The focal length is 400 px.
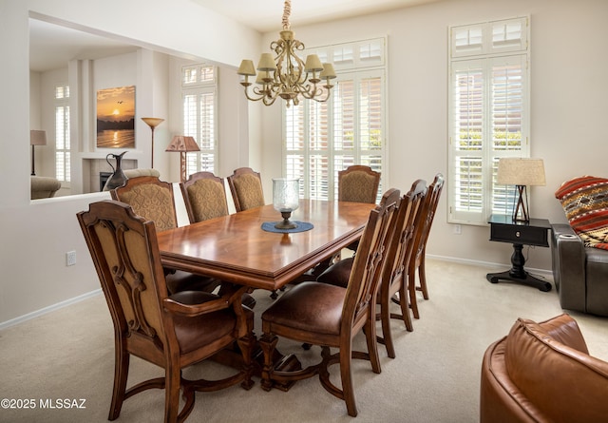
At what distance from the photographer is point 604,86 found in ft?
12.1

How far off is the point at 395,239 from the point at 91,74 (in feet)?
23.0

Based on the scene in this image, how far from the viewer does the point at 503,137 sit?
162 inches

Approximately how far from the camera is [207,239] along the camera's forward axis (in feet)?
7.78

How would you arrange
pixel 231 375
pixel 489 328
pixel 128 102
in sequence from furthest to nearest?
1. pixel 128 102
2. pixel 489 328
3. pixel 231 375

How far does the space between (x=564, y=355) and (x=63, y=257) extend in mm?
3538

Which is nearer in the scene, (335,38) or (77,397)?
(77,397)

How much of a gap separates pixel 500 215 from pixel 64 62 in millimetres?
8157

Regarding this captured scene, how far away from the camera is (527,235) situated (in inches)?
145

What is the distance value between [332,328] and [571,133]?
3417 millimetres

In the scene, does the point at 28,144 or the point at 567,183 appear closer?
the point at 28,144

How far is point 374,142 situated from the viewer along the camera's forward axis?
15.8ft

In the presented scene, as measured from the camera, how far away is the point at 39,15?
118 inches

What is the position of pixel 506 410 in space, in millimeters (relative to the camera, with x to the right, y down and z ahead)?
(469, 459, 915)

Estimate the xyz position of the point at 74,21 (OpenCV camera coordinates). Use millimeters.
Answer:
(-1842, -1526, 3178)

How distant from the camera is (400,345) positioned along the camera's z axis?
2.59 metres

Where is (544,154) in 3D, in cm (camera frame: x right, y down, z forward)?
(242, -57, 397)

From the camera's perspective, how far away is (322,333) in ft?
6.19

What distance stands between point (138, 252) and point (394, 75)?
13.1ft

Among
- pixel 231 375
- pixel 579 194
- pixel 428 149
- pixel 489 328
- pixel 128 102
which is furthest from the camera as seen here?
pixel 128 102

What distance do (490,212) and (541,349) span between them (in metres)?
3.66

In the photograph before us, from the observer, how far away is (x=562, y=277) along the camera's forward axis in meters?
3.07
